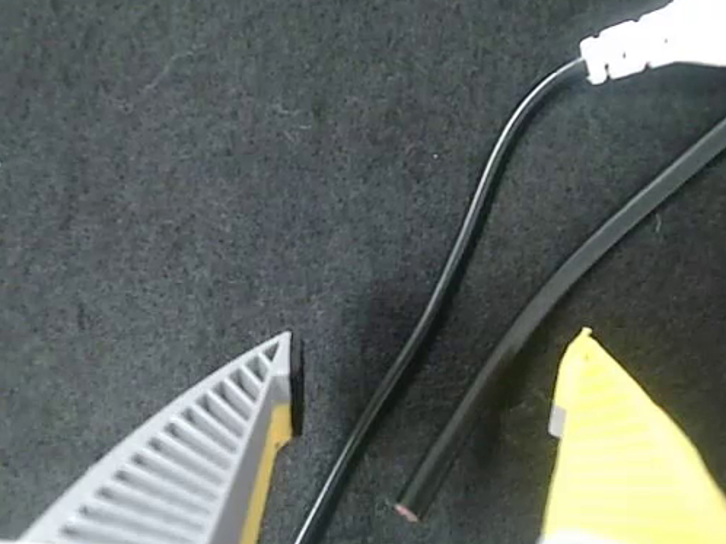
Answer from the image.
the surface at (158, 487) distance to camera (centimeters): 8.8
the surface at (427, 29)/the surface at (697, 492) farther from lens: surface at (427, 29)
distance from camera to the two-prong plug near (717, 19) (centimeters): 12.3
closer one (the surface at (95, 86), the surface at (188, 511)): surface at (188, 511)
the surface at (392, 34) distance from viewpoint (centimeters): 14.0
